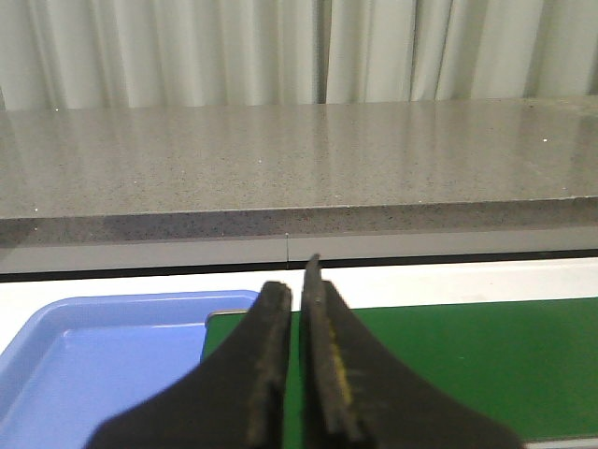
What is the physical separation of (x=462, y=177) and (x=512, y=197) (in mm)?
90

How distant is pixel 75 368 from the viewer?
18.71 inches

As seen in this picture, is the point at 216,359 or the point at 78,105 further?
the point at 78,105

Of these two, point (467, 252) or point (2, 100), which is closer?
point (467, 252)

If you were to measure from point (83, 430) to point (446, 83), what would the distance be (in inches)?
41.39

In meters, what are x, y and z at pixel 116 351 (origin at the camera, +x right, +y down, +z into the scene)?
(-0.197, 0.158, 0.495)

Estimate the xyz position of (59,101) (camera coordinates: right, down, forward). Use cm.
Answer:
(-60.2, -25.6, 115.7)

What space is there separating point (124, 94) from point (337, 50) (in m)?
0.54

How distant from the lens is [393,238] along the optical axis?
2.044ft

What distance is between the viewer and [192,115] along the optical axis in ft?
3.60

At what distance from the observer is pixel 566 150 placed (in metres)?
0.77

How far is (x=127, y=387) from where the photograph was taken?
448 mm

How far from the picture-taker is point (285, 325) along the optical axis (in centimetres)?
9.7

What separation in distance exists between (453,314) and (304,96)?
2.694ft

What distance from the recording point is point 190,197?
0.63m

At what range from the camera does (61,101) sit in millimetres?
1154

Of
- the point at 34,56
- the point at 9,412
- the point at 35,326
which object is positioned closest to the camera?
the point at 9,412
